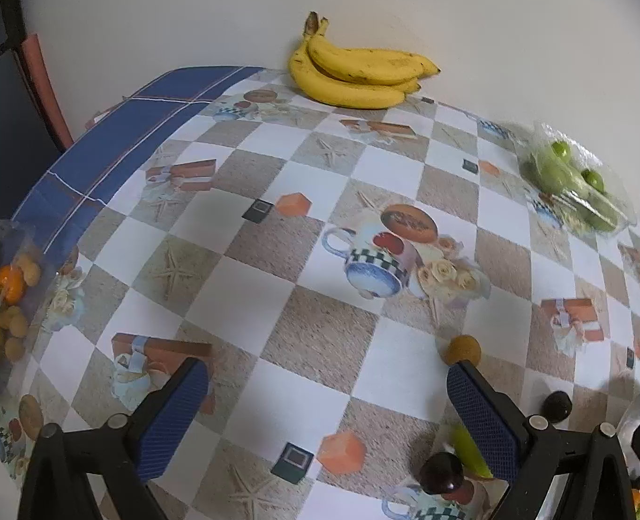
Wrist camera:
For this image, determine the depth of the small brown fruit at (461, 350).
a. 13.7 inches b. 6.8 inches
b
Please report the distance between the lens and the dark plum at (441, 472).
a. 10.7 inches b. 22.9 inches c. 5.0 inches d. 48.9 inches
c
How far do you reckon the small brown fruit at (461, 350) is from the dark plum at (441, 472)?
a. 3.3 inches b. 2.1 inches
a
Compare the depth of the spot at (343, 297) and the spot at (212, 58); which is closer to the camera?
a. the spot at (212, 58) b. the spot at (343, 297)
b
